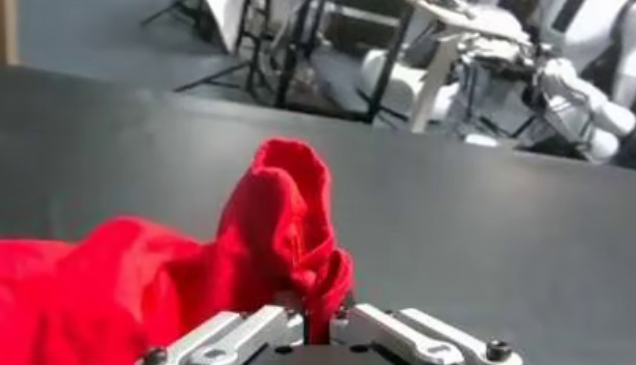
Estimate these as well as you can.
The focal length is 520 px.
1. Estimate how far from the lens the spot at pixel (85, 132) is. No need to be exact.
0.46 m.
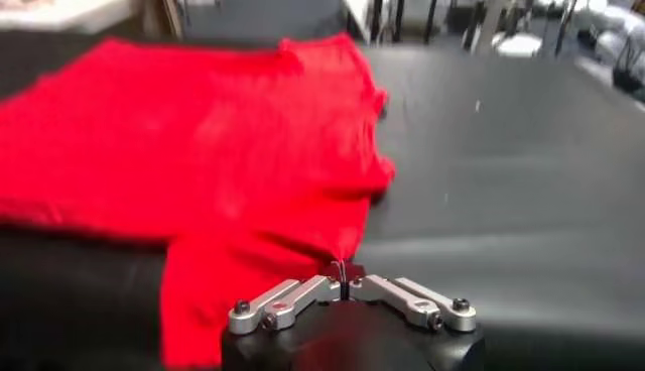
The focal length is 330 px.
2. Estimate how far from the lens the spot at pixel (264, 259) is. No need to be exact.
0.22 m.
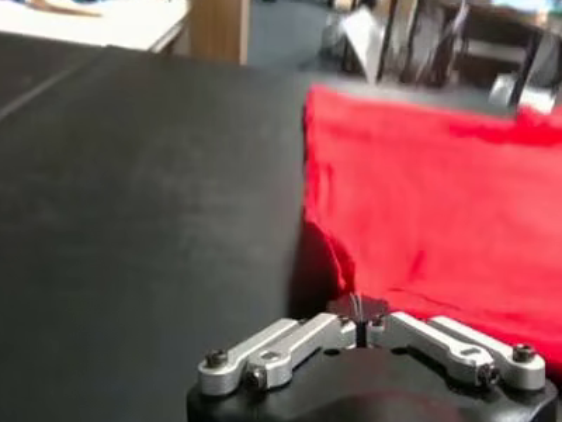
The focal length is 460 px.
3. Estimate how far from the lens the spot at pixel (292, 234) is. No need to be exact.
0.34 m.
